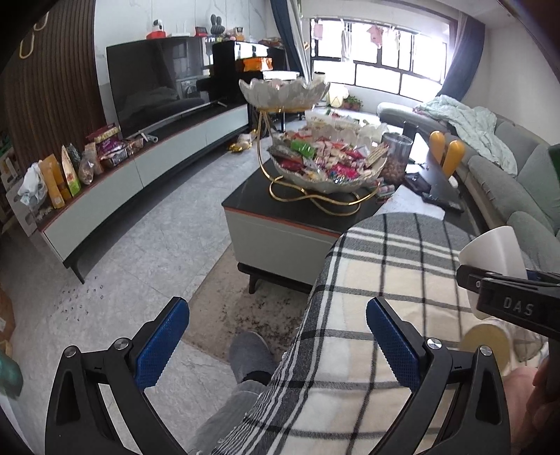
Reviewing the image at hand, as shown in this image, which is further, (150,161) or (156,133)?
(156,133)

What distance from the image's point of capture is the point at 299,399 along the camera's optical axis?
0.501 feet

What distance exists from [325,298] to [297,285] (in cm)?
39.6

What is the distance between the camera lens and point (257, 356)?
0.517 meters

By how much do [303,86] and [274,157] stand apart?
0.600 ft

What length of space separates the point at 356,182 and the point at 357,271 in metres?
0.216

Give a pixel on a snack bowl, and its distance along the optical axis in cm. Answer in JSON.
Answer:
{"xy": [325, 168], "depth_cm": 44.8}

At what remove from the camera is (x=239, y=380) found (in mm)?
476

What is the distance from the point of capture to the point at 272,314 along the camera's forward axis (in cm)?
71.8

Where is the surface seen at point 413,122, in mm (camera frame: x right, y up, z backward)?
(1373, 1162, -1616)

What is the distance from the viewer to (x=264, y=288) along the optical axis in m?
0.794

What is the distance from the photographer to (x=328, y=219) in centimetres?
44.9

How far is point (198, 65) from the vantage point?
4.452ft

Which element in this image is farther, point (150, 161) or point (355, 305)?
point (150, 161)

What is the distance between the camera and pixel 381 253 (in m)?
0.265

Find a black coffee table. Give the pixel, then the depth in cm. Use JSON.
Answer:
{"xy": [298, 214], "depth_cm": 46.8}

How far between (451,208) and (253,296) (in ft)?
2.409

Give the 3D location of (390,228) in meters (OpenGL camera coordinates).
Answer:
(0.175, 0.014, -0.300)

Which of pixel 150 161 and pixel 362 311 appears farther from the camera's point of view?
pixel 150 161
